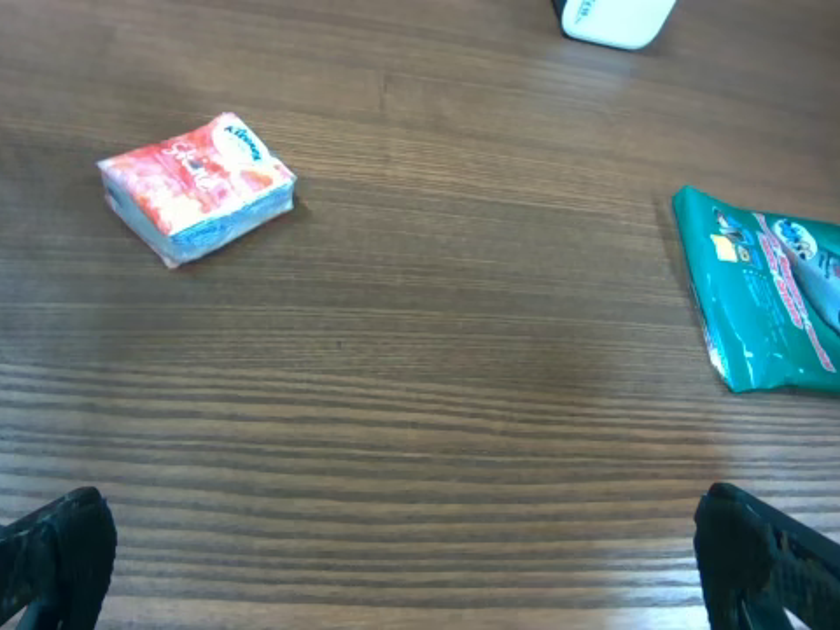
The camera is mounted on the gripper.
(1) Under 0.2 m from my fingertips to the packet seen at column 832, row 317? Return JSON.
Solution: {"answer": false}
